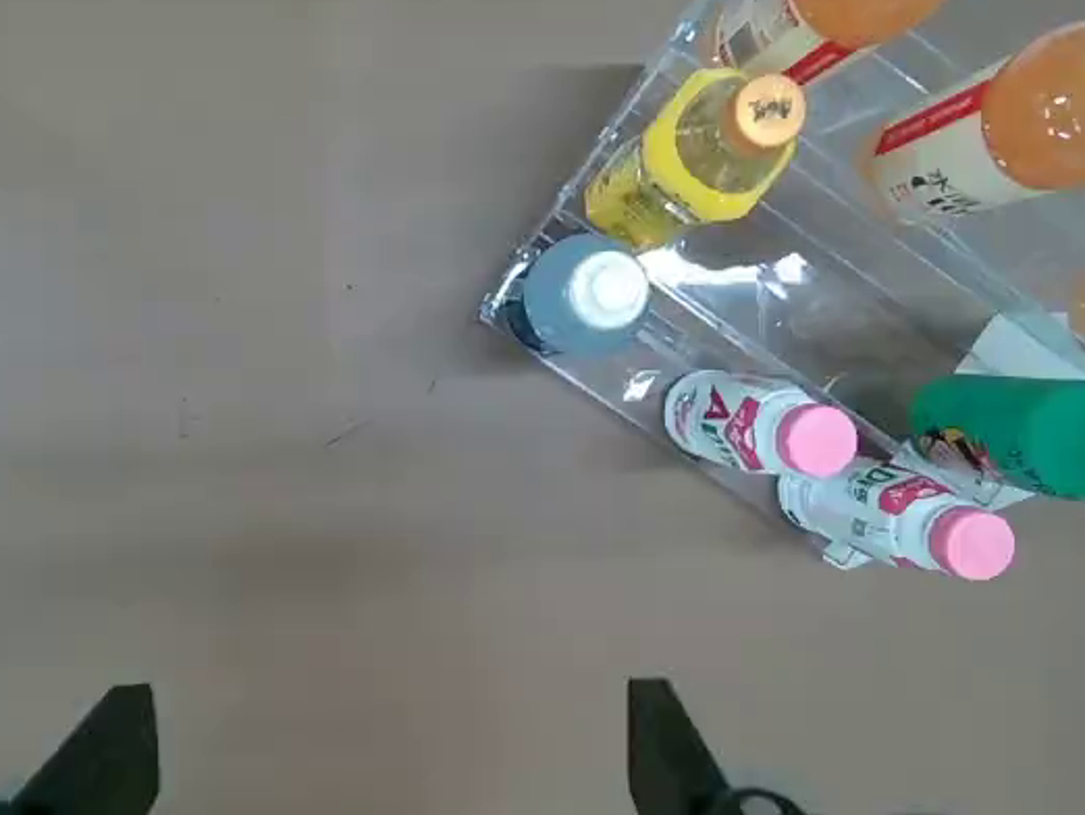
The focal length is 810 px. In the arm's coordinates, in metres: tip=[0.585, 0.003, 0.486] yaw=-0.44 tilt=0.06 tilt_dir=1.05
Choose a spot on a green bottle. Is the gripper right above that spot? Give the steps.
Green bottle: at (1029, 433)
Spot straight below the gripper: (432, 439)
Error right in the picture: about 0.325 m
Error up in the picture: about 0.020 m
Picture right, in the arm's axes = (cos(yaw), sin(yaw)) = (cos(-0.44), sin(-0.44)) = (0.905, -0.426)
Picture up, in the arm's axes = (-sin(yaw), cos(yaw)) = (0.426, 0.905)
Move = error right * picture right + error up * picture up = 0.325 * (0.905, -0.426) + 0.020 * (0.426, 0.905) = (0.303, -0.120) m
Goal = tip + move = (0.585, 0.003) + (0.303, -0.120) = (0.888, -0.117) m
Distance to move = sqrt(0.303^2 + (-0.120)^2) = 0.326 m
Lined up (within 0.02 m)? 0.326 >= 0.02, so no
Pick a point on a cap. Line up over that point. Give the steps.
Cap: at (817, 437)
Spot straight below the gripper: (432, 439)
Error right in the picture: about 0.212 m
Error up in the picture: about 0.019 m
Picture right, in the arm's axes = (cos(yaw), sin(yaw)) = (cos(-0.44), sin(-0.44)) = (0.905, -0.426)
Picture up, in the arm's axes = (-sin(yaw), cos(yaw)) = (0.426, 0.905)
Move = error right * picture right + error up * picture up = 0.212 * (0.905, -0.426) + 0.019 * (0.426, 0.905) = (0.200, -0.073) m
Goal = tip + move = (0.585, 0.003) + (0.200, -0.073) = (0.785, -0.070) m
Distance to move = sqrt(0.200^2 + (-0.073)^2) = 0.213 m
Lined up before moving (within 0.02 m)? 0.213 >= 0.02, so no
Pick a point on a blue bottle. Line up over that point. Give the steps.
Blue bottle: at (580, 298)
Spot straight below the gripper: (432, 439)
Error right in the picture: about 0.079 m
Error up in the picture: about 0.093 m
Picture right, in the arm's axes = (cos(yaw), sin(yaw)) = (cos(-0.44), sin(-0.44)) = (0.905, -0.426)
Picture up, in the arm's axes = (-sin(yaw), cos(yaw)) = (0.426, 0.905)
Move = error right * picture right + error up * picture up = 0.079 * (0.905, -0.426) + 0.093 * (0.426, 0.905) = (0.111, 0.051) m
Goal = tip + move = (0.585, 0.003) + (0.111, 0.051) = (0.696, 0.054) m
Distance to move = sqrt(0.111^2 + 0.051^2) = 0.122 m
Lined up before moving (within 0.02 m)? 0.122 >= 0.02, so no
